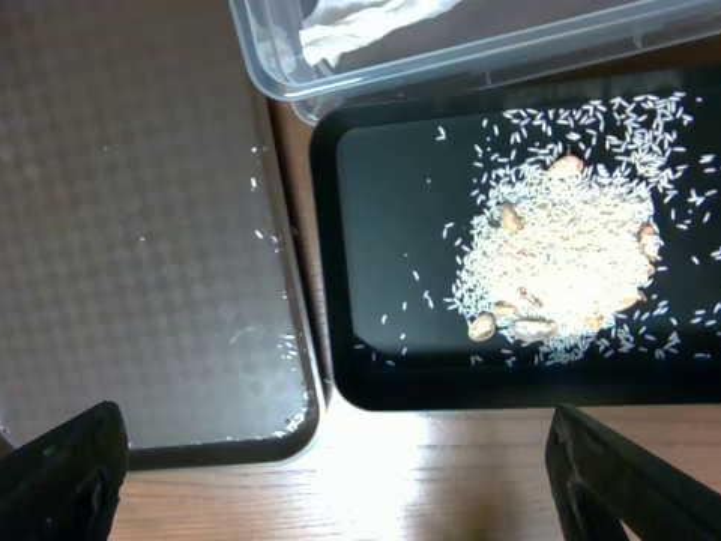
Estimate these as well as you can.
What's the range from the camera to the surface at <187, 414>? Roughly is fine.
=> 37 cm
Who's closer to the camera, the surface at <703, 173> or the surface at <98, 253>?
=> the surface at <703, 173>
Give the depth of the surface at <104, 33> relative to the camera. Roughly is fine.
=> 31 cm
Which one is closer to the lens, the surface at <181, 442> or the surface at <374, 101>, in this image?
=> the surface at <374, 101>
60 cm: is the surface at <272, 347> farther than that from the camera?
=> no
